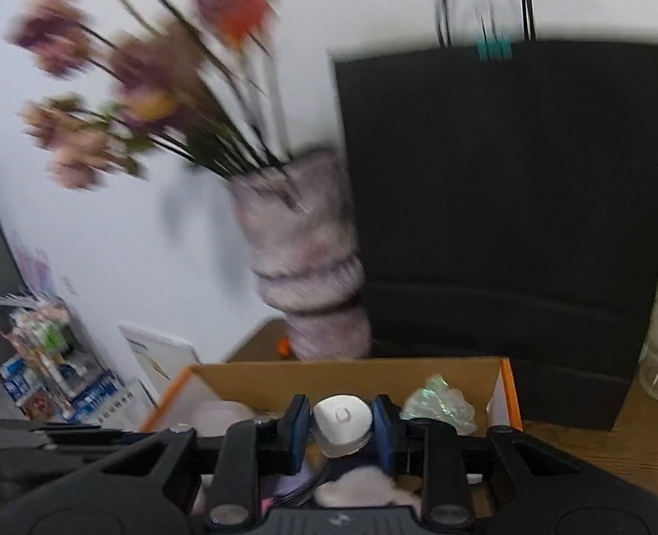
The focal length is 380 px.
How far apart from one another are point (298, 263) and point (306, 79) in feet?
0.683

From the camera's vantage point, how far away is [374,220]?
305mm

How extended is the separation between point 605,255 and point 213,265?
58.0 cm

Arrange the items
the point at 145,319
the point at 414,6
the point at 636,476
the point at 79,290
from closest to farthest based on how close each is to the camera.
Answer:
the point at 636,476 < the point at 414,6 < the point at 145,319 < the point at 79,290

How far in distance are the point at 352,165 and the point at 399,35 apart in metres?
0.154

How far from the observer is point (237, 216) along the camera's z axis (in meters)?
0.367

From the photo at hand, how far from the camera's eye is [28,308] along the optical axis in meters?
1.305

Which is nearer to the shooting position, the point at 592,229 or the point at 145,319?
the point at 592,229

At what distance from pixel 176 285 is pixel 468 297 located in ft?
2.050

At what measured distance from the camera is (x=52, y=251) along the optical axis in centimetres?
116.7

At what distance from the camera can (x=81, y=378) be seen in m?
1.375

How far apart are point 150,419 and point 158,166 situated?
447mm

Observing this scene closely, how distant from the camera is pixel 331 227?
0.351 m

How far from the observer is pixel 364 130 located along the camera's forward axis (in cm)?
27.6

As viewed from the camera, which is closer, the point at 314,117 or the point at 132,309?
the point at 314,117

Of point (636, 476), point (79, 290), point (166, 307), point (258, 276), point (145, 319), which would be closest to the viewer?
point (636, 476)

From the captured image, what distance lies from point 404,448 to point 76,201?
1069 millimetres

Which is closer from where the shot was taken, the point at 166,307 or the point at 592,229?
the point at 592,229

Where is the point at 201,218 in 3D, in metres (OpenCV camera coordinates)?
(-0.211, -0.084, 0.594)

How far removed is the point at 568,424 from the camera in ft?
0.880

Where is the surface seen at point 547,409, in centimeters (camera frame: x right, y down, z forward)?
(19.8, 12.3, 27.8)

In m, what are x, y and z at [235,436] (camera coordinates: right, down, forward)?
(-0.023, 0.040, 0.083)

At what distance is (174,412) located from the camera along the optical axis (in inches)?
13.06
